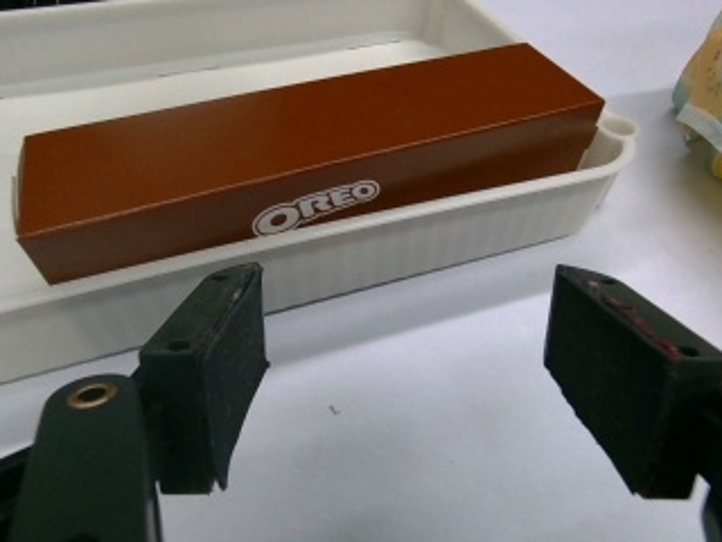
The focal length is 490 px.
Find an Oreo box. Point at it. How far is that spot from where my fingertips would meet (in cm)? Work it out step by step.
Where the fingertips would meet: pixel (400, 303), depth ≈ 11.4 cm
Oreo box: pixel (296, 159), depth ≈ 14.8 cm
Ahead = object depth − fingertip depth = 14.8 − 11.4 = 3.4 cm
Right of the fingertips ≈ -2.8 cm
Down from the fingertips ≈ -4.1 cm
Total distance = √(ahead² + right² + down²) = √(3.4² + (-2.8)² + (-4.1)²) = 6.0 cm
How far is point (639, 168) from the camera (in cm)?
23.7
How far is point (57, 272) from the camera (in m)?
0.135
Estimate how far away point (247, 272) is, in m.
0.097
